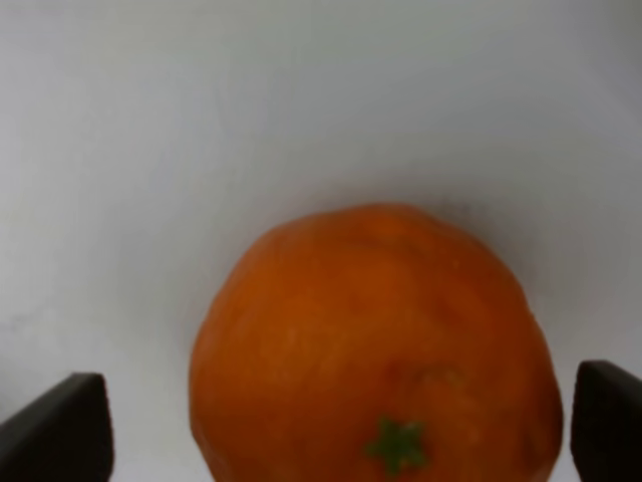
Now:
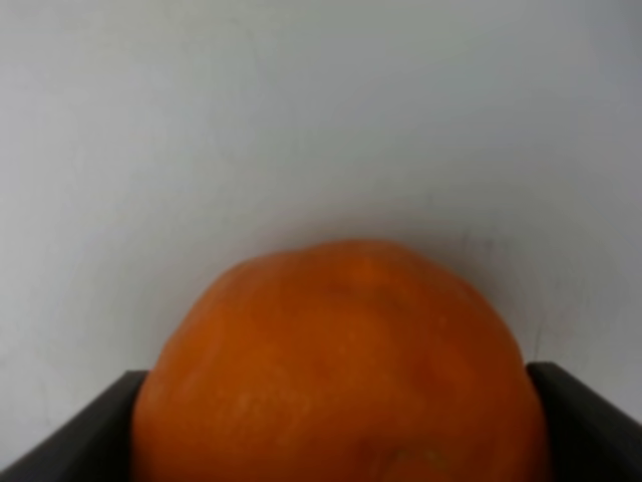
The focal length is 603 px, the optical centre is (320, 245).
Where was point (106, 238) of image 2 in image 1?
[116, 207]
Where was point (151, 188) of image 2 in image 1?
[156, 162]
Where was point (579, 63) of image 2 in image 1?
[541, 46]
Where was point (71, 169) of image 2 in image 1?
[84, 144]
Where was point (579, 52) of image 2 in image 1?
[541, 35]
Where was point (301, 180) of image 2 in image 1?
[291, 154]
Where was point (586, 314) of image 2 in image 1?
[553, 276]
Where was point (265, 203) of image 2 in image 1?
[258, 175]
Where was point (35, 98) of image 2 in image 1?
[51, 81]
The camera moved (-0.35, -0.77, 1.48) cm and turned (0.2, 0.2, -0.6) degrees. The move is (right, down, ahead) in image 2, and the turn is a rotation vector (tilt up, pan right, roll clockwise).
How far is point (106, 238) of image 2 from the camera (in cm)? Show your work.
Same point in image 1: (116, 207)
Lens distortion: small
Corrected for the turn = (116, 207) rotated by (-0.2, -0.2, 0.6) degrees = (114, 207)
Parallax in y = 207 - 238 = -31 px
Pixels from centre = 207 - 245 = -38 px
Depth = (focal length * move down - pixels from centre * move ahead) / parallax = (603 * (-0.77) - (-38) * 1.48) / (-31) = (-464.31 - (-56.24)) / (-31) = -408.07 / (-31) = 13.2 cm
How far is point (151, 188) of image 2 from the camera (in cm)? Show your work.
Same point in image 1: (156, 162)
Lens distortion: small
Corrected for the turn = (156, 162) rotated by (-0.2, -0.2, 0.6) degrees = (155, 162)
Parallax in y = 162 - 188 = -26 px
Pixels from centre = 162 - 245 = -83 px
Depth = (focal length * move down - pixels from centre * move ahead) / parallax = (603 * (-0.77) - (-83) * 1.48) / (-26) = (-464.31 - (-122.84)) / (-26) = -341.47 / (-26) = 13.1 cm
